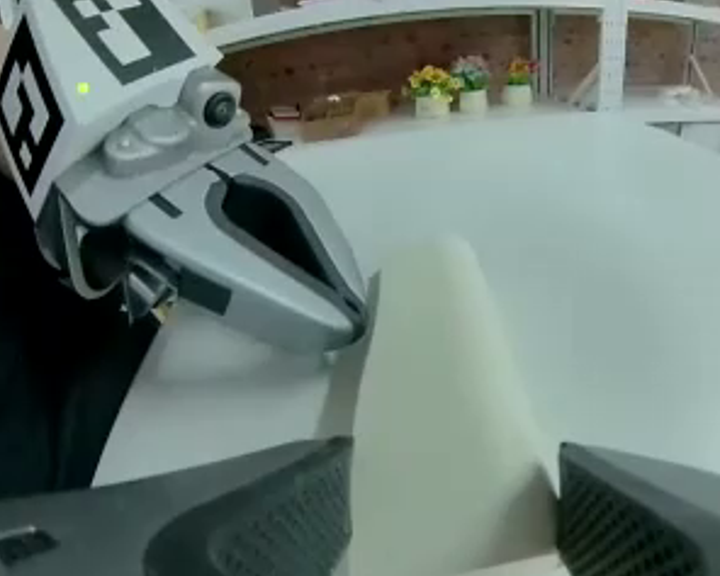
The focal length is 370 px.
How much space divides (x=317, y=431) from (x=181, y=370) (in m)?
0.103

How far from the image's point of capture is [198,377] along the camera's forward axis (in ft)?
0.698

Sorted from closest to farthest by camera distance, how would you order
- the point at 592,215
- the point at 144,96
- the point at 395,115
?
the point at 144,96
the point at 592,215
the point at 395,115

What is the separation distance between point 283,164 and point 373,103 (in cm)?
136.2

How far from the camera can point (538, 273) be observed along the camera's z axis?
225 millimetres

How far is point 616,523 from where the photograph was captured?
5.9 centimetres

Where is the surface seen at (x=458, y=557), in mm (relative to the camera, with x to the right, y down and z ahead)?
(21, 68, 78)

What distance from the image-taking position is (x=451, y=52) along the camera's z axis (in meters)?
1.489

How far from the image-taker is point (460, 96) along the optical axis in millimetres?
1257

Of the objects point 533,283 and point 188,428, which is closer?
point 188,428

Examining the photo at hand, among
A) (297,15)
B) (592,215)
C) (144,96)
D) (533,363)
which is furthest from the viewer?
(297,15)

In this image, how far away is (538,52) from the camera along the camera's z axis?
1410mm

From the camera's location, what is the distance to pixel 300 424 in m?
0.173

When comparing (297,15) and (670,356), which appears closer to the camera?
(670,356)

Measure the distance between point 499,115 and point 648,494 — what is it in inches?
55.62

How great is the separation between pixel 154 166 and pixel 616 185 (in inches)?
14.57

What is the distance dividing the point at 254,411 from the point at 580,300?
7.63 inches

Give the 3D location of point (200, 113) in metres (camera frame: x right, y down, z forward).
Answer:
(-0.075, -0.077, 0.157)

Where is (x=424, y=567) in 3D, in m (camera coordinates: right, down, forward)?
(0.013, 0.070, 0.080)

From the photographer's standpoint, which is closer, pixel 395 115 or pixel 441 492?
pixel 441 492

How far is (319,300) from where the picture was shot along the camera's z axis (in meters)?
0.162

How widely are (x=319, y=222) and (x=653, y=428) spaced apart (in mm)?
188

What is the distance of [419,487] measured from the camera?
9.5cm
